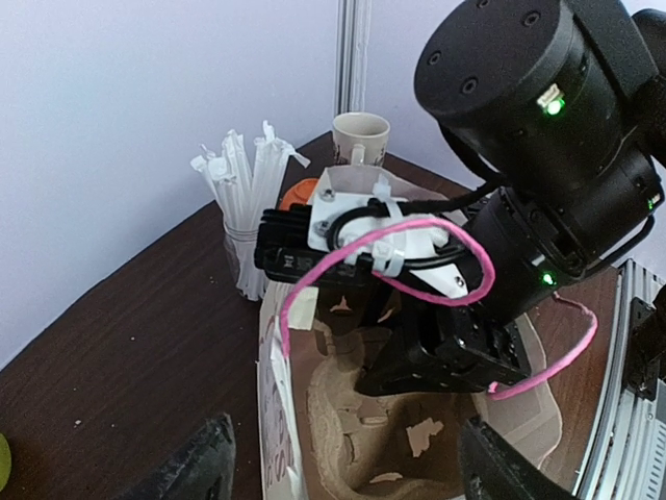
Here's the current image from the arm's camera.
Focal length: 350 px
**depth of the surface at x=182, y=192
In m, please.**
About 0.551 meters.

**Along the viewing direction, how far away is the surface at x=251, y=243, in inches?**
It's 14.9 inches away.

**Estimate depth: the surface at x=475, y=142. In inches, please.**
It's about 3.7 inches away.

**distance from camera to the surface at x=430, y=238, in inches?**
6.0 inches, roughly.

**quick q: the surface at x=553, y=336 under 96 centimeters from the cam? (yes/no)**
yes

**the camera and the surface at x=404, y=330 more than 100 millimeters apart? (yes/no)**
yes

